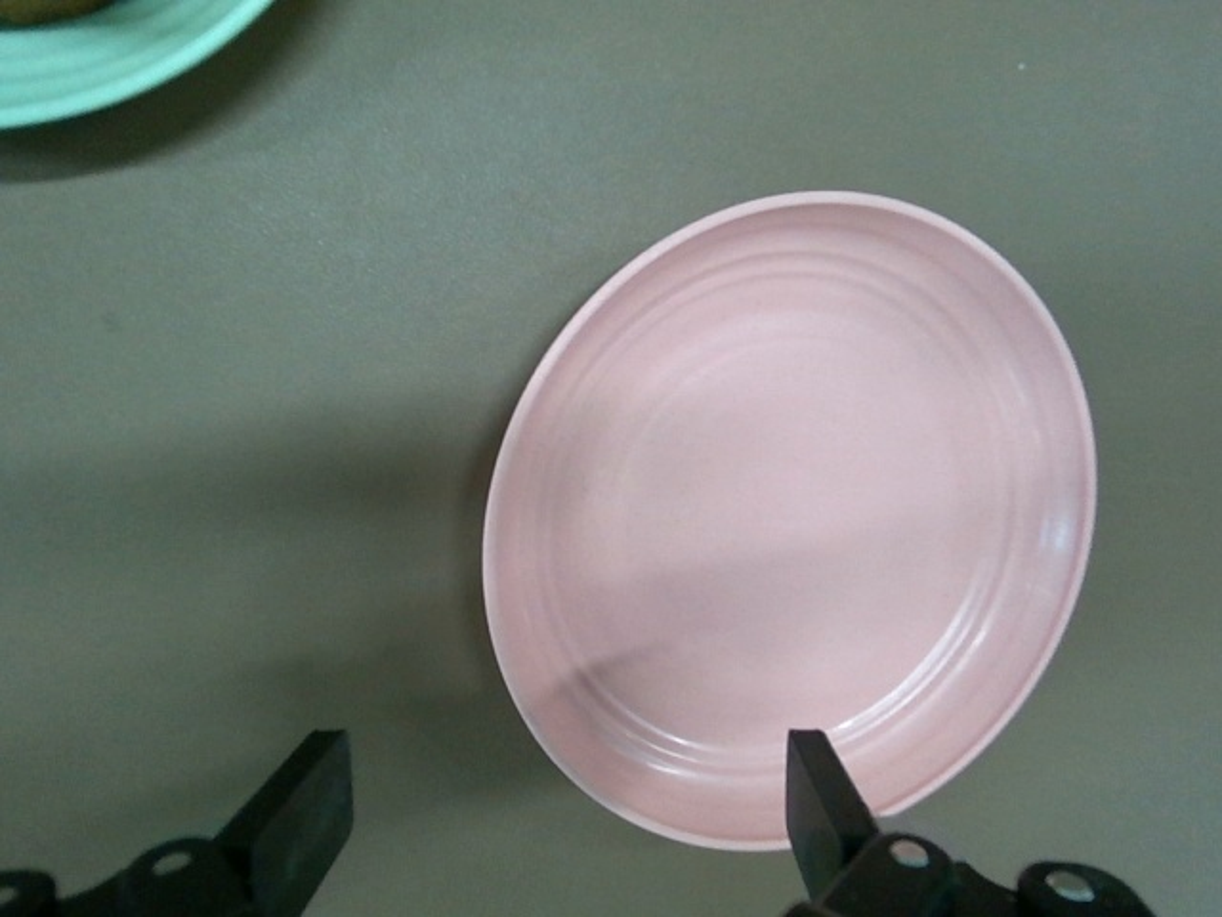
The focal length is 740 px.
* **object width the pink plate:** 20 cm
